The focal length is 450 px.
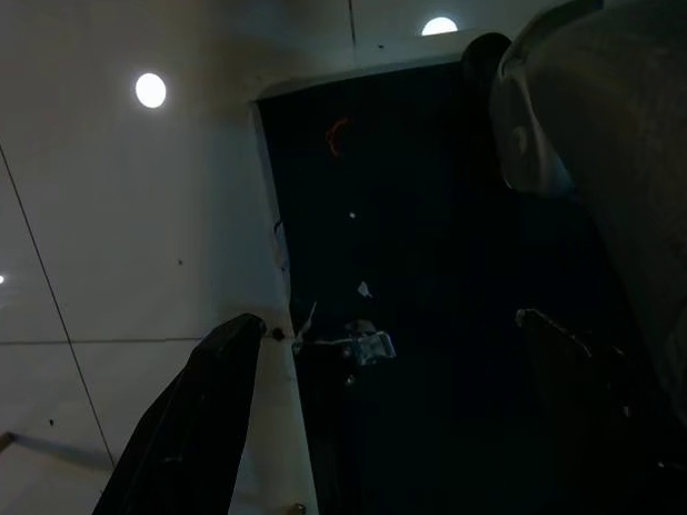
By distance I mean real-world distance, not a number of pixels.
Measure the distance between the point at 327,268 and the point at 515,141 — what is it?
1.300ft

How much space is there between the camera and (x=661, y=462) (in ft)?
0.22

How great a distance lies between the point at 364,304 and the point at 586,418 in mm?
545

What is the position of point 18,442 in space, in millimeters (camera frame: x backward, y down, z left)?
(-890, 362, 638)

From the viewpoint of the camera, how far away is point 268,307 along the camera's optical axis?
66.8 cm

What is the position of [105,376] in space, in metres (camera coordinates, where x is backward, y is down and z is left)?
(-0.834, 0.220, 0.439)

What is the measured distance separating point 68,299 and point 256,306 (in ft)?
1.28

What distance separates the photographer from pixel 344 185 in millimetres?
594

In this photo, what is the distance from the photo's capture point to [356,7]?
574 millimetres

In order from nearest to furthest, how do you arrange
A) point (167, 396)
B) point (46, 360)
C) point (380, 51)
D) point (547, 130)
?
point (167, 396)
point (547, 130)
point (380, 51)
point (46, 360)

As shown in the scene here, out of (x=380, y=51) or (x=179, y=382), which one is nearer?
(x=179, y=382)

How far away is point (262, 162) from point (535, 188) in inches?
16.81

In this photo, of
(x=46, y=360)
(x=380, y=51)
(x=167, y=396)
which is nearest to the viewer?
(x=167, y=396)

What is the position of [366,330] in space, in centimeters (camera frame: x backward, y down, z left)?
(-63.5, 10.3, -3.2)

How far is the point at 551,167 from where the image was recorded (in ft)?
0.82

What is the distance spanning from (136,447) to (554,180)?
25.1 cm

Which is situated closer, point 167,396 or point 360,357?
point 167,396

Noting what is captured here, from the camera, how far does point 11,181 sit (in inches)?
30.64

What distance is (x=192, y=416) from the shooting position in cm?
7.6

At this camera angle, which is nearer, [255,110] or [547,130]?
[547,130]

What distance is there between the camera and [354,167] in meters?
0.59

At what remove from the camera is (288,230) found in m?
0.62

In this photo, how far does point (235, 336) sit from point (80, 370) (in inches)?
35.27
